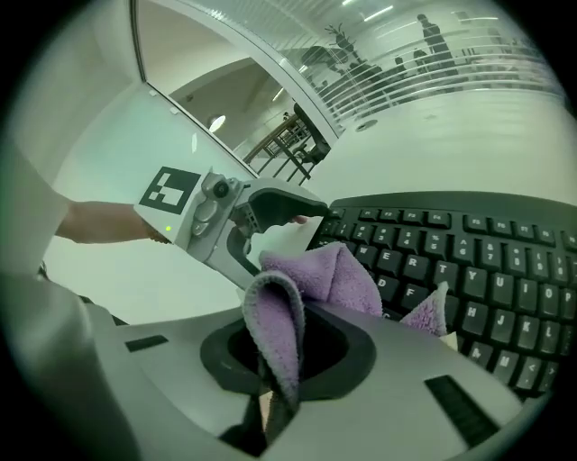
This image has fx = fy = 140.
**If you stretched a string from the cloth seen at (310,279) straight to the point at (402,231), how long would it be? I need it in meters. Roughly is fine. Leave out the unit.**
0.08

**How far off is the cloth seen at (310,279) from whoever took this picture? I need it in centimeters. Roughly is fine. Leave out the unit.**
10

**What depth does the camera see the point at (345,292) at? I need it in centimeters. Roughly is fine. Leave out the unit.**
9

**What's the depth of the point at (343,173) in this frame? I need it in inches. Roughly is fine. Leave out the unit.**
9

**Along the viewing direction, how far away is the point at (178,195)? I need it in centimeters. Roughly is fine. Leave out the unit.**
11

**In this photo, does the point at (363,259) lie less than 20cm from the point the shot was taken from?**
Yes.

